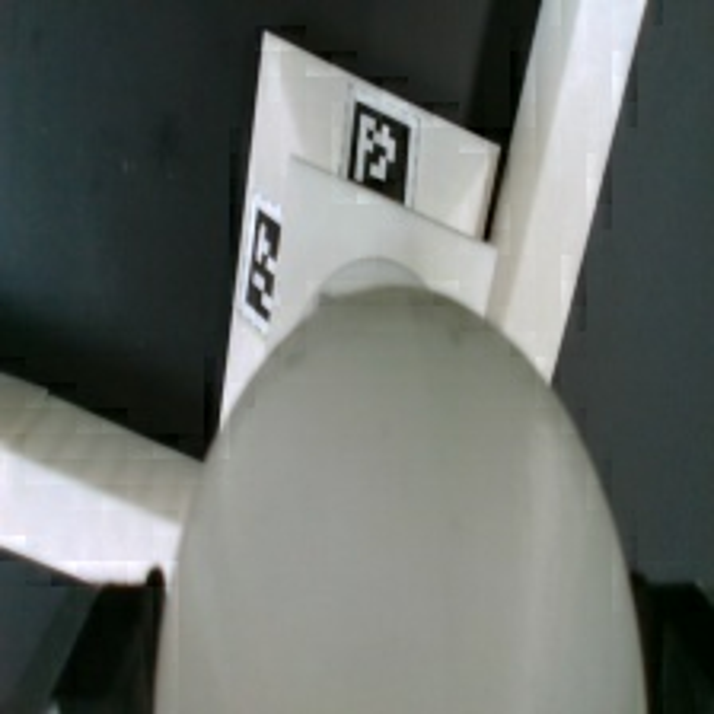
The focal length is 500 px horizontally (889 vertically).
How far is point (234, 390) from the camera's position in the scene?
0.187 metres

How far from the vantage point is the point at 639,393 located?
214mm

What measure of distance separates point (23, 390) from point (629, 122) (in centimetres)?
23.5

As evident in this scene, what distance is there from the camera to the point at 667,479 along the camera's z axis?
222mm

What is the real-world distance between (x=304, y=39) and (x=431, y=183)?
53 mm

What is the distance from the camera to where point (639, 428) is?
0.710ft

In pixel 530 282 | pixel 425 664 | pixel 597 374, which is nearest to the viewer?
pixel 425 664

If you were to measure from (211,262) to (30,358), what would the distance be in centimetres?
7.1

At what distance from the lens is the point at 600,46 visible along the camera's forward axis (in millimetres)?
157

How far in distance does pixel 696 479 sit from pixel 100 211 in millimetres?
253

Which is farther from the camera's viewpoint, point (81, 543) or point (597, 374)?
point (597, 374)

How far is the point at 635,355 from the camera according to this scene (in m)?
0.211

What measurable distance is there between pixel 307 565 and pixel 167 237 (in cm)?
14.7

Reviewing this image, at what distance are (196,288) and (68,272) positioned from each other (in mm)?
45

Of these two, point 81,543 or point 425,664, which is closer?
point 425,664

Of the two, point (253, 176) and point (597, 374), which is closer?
point (253, 176)

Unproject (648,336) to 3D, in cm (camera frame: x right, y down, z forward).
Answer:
(11.9, -0.4, 21.0)

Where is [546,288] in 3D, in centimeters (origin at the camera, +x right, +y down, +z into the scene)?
(6.2, -1.2, 16.9)

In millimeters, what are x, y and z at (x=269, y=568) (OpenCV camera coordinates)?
(-11, 15, 62)

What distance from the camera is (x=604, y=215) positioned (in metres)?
0.199

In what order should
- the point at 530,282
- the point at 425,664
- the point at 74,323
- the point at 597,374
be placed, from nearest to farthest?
the point at 425,664 < the point at 530,282 < the point at 74,323 < the point at 597,374

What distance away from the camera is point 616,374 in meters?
0.211

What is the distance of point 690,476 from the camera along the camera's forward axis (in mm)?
223
